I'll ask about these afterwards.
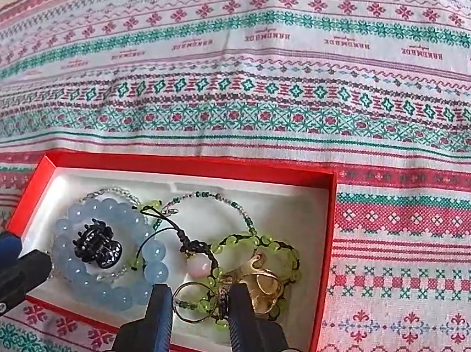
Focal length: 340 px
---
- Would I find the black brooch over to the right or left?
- left
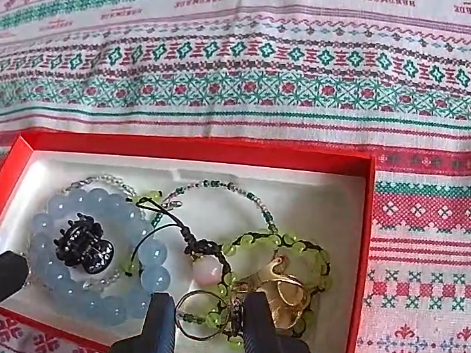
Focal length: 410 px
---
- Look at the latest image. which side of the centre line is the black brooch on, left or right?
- left
